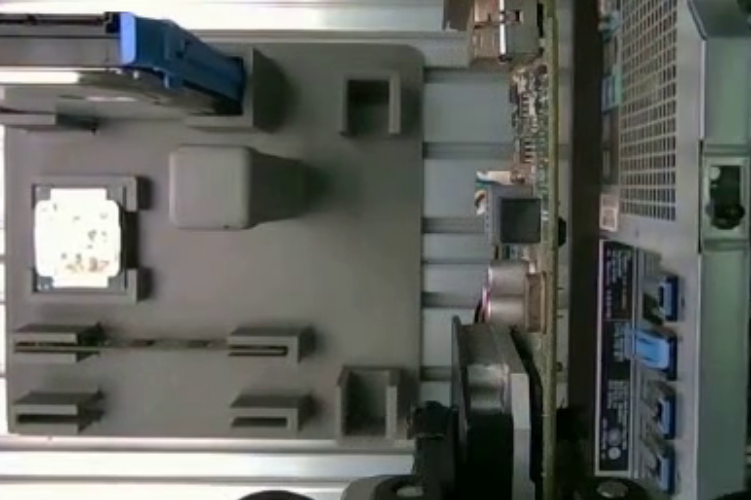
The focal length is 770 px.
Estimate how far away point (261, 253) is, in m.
0.398
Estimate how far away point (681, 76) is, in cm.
25.7
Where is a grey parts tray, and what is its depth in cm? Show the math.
Position in the image: (214, 271)
Edges: (8, 242), (421, 242)
Size in the image = 421 - 8 = 413 px
True size ≈ 21.4 cm
Distance = focal length × true size / size in the image = 770 × 21.4 / 413 = 39.9 cm
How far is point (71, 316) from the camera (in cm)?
39.4
